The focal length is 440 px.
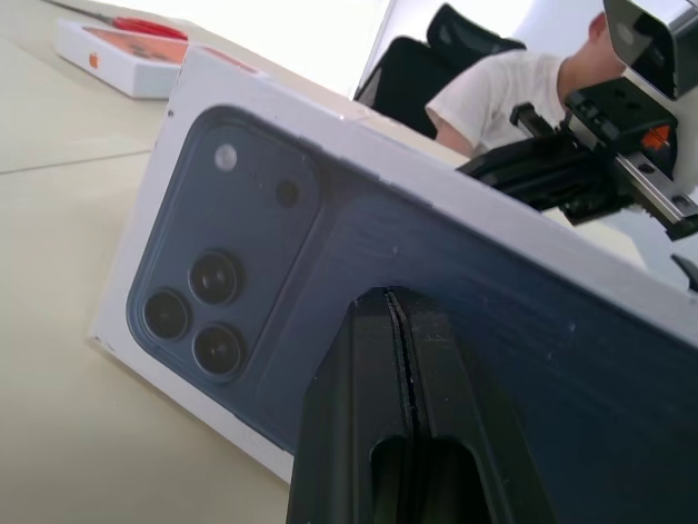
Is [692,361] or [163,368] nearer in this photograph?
[692,361]

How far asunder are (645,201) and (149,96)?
38.5 centimetres

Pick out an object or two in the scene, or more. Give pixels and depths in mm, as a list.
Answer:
- white shirt (491, 100): 890 mm
- pictured phone (326, 296): 111 mm

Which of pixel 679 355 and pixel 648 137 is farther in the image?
pixel 648 137

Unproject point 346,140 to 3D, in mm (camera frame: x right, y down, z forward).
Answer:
(-1, -29, 105)

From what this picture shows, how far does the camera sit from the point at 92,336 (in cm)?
14.1

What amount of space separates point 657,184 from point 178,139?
0.588 ft

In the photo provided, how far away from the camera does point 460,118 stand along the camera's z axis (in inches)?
35.01

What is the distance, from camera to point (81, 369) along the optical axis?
136 millimetres

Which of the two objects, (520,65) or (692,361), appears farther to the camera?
(520,65)

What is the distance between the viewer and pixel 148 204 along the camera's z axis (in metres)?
0.123

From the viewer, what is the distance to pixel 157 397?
5.34 inches

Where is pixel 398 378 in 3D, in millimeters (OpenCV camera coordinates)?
(7, 17, 64)

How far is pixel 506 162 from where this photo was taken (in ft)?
0.640

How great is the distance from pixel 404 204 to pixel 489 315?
3.3cm

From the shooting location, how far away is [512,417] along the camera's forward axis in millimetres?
62

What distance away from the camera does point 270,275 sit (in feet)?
0.378

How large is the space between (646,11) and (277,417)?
0.186 meters
